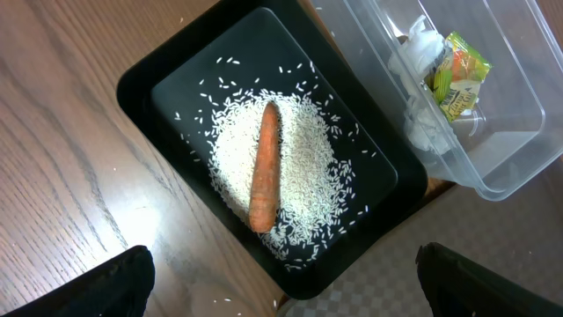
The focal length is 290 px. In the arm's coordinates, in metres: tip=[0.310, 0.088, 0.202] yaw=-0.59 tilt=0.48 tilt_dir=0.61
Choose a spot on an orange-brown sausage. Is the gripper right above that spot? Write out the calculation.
Orange-brown sausage: pixel (264, 167)
Where the gripper would land: (245, 188)
Offset right in the image ≈ 0.017 m
Offset up in the image ≈ 0.023 m
Image right, in the arm's axes = (cos(yaw), sin(yaw)) = (cos(-0.59), sin(-0.59)) = (0.831, -0.556)
Image up, in the arm's axes = (-sin(yaw), cos(yaw)) = (0.556, 0.831)
Move = offset right * image right + offset up * image up = 0.017 * (0.831, -0.556) + 0.023 * (0.556, 0.831) = (0.027, 0.010) m
New position = tip + move = (0.310, 0.088) + (0.027, 0.010) = (0.337, 0.098) m
Length of the move = sqrt(0.027^2 + 0.010^2) = 0.029 m
Lined up (within 0.02 m)? 0.029 >= 0.02, so no
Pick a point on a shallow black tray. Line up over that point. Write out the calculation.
Shallow black tray: pixel (141, 79)
Where the gripper would land: (245, 188)
Offset right in the image ≈ -0.098 m
Offset up in the image ≈ 0.104 m
Image right, in the arm's axes = (cos(yaw), sin(yaw)) = (cos(-0.59), sin(-0.59)) = (0.831, -0.556)
Image up, in the arm's axes = (-sin(yaw), cos(yaw)) = (0.556, 0.831)
Move = offset right * image right + offset up * image up = -0.098 * (0.831, -0.556) + 0.104 * (0.556, 0.831) = (-0.024, 0.141) m
New position = tip + move = (0.310, 0.088) + (-0.024, 0.141) = (0.286, 0.229) m
Length of the move = sqrt((-0.024)^2 + 0.141^2) = 0.143 m
Lined up before the move (within 0.02 m)? 0.143 >= 0.02, so no
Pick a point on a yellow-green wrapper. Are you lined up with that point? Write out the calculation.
Yellow-green wrapper: pixel (459, 75)
Where the gripper would land: (245, 188)
Offset right in the image ≈ 0.208 m
Offset up in the image ≈ 0.116 m
Image right, in the arm's axes = (cos(yaw), sin(yaw)) = (cos(-0.59), sin(-0.59)) = (0.831, -0.556)
Image up, in the arm's axes = (-sin(yaw), cos(yaw)) = (0.556, 0.831)
Move = offset right * image right + offset up * image up = 0.208 * (0.831, -0.556) + 0.116 * (0.556, 0.831) = (0.237, -0.019) m
New position = tip + move = (0.310, 0.088) + (0.237, -0.019) = (0.547, 0.069) m
Length of the move = sqrt(0.237^2 + (-0.019)^2) = 0.238 m
Lined up (within 0.02 m)? 0.238 >= 0.02, so no
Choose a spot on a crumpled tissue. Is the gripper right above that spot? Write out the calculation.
Crumpled tissue: pixel (422, 123)
Where the gripper would land: (245, 188)
Offset right in the image ≈ 0.159 m
Offset up in the image ≈ 0.065 m
Image right, in the arm's axes = (cos(yaw), sin(yaw)) = (cos(-0.59), sin(-0.59)) = (0.831, -0.556)
Image up, in the arm's axes = (-sin(yaw), cos(yaw)) = (0.556, 0.831)
Move = offset right * image right + offset up * image up = 0.159 * (0.831, -0.556) + 0.065 * (0.556, 0.831) = (0.168, -0.034) m
New position = tip + move = (0.310, 0.088) + (0.168, -0.034) = (0.478, 0.054) m
Length of the move = sqrt(0.168^2 + (-0.034)^2) = 0.171 m
Lined up (within 0.02 m)? 0.171 >= 0.02, so no
